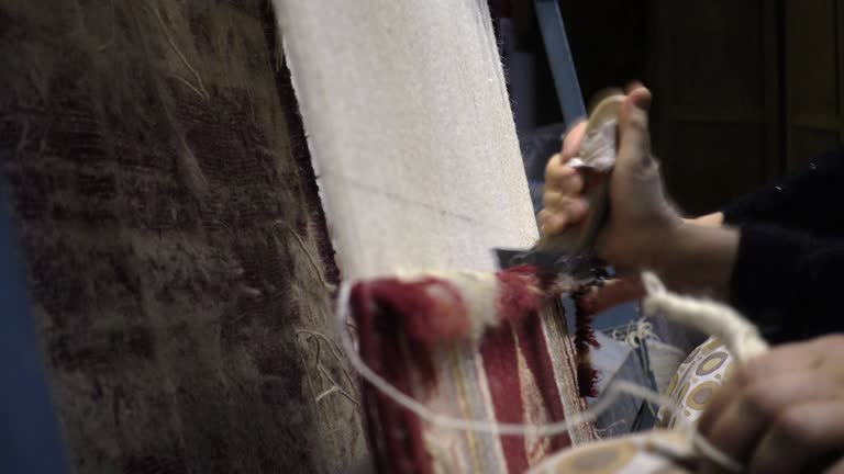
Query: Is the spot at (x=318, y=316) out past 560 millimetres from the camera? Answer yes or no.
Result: Yes.
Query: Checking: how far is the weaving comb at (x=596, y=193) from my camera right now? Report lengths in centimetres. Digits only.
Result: 96.0
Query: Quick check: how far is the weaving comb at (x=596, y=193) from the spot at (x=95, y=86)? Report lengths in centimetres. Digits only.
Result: 43.6
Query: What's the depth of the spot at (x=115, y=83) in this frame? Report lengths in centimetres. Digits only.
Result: 99.6
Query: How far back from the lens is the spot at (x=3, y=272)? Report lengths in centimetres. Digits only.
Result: 87.0
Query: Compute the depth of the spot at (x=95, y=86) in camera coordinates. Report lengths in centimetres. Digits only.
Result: 97.6
